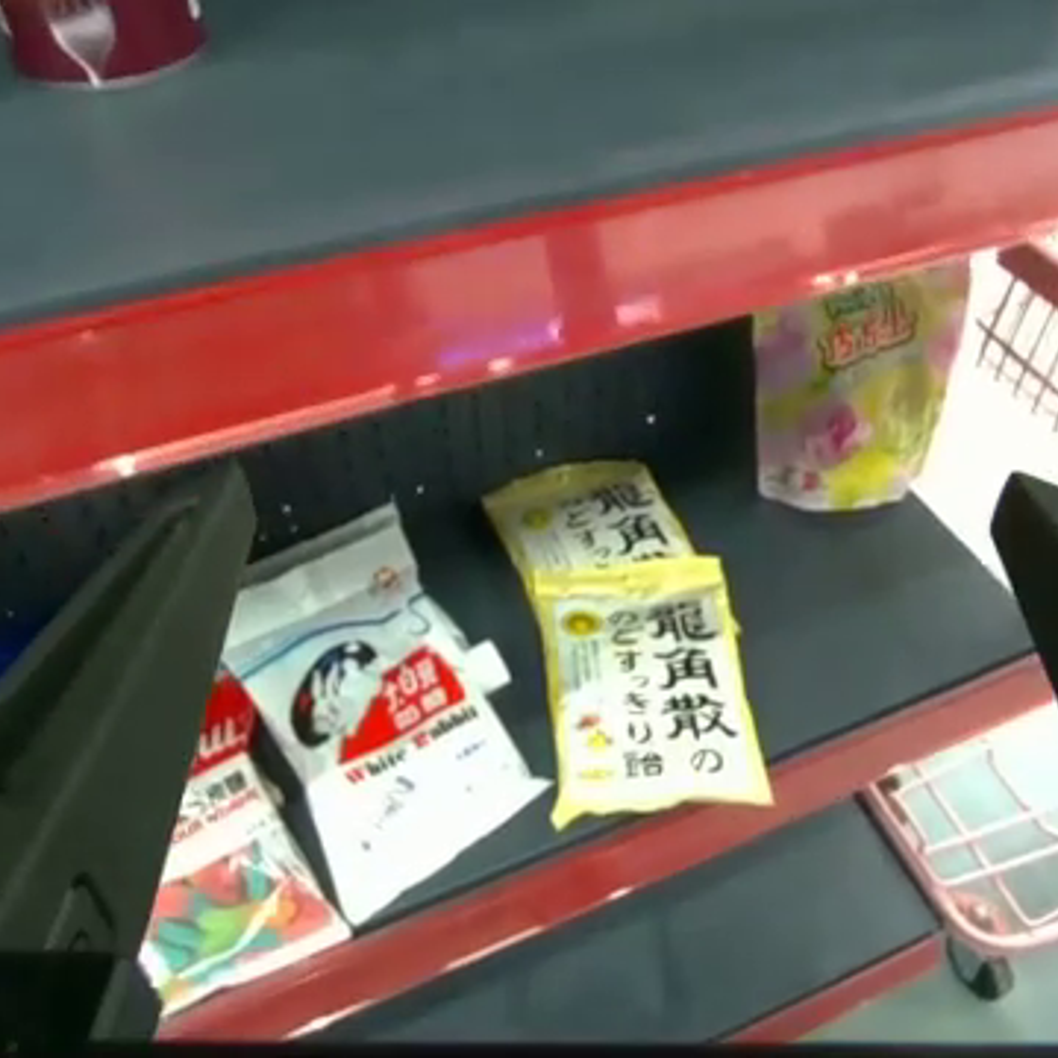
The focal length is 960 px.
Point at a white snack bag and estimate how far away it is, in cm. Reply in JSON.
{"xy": [354, 662], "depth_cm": 59.4}
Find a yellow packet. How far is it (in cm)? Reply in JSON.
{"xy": [653, 718], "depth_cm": 59.5}
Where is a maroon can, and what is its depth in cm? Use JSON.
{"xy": [83, 42], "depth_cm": 30.8}
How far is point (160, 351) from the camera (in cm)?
23.5
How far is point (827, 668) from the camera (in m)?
0.653
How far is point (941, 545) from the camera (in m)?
0.731
